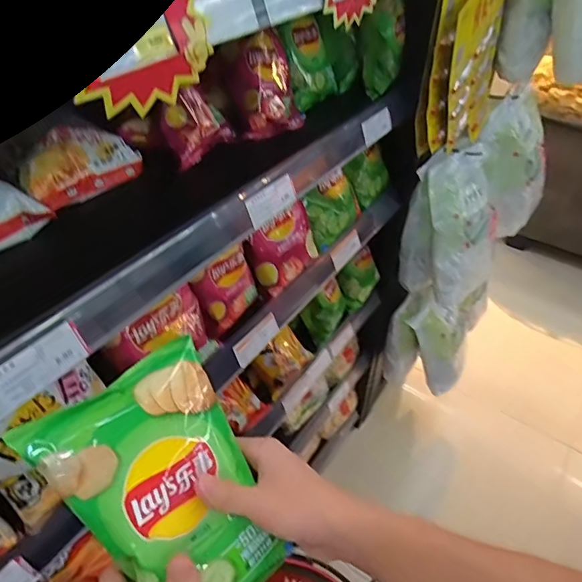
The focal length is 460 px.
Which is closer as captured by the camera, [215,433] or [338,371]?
[215,433]

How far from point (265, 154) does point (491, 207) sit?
578 millimetres

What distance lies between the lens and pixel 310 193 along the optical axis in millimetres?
816

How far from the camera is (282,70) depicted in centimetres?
69.2

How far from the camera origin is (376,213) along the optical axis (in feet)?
3.43

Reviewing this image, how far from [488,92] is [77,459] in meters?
1.08

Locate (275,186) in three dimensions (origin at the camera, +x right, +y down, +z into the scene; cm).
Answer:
(-2.0, -13.6, 59.7)

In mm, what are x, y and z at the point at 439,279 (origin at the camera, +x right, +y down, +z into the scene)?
(344, -26, 1065)

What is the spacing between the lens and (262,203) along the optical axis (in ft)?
1.92

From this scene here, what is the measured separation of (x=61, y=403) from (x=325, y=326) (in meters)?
0.63

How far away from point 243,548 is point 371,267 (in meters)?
0.87

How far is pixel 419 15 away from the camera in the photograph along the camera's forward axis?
722 millimetres

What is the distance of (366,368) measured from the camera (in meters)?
1.41

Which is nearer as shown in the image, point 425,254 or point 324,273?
point 324,273

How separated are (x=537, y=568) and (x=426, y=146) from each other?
691mm

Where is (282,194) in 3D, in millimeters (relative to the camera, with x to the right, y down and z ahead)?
(-11, -128, 606)

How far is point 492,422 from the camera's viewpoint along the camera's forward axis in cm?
155.9

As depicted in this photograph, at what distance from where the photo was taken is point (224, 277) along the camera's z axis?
0.67m

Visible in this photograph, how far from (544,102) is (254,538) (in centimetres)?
200.9

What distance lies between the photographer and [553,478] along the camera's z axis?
152.3 cm

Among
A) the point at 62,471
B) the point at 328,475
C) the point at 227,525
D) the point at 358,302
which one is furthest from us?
the point at 328,475

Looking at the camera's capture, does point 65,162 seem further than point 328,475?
No

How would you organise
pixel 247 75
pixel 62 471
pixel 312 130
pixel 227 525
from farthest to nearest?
pixel 312 130 > pixel 247 75 > pixel 227 525 > pixel 62 471
